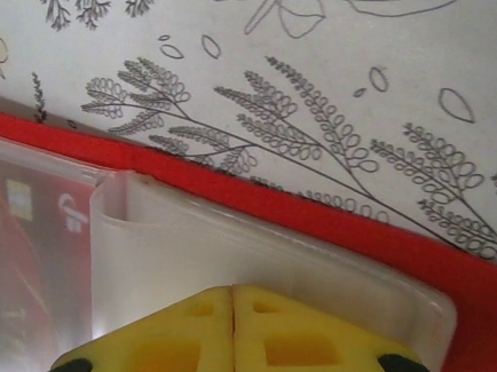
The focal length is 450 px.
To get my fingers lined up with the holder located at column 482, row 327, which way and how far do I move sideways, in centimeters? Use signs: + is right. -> 4.3
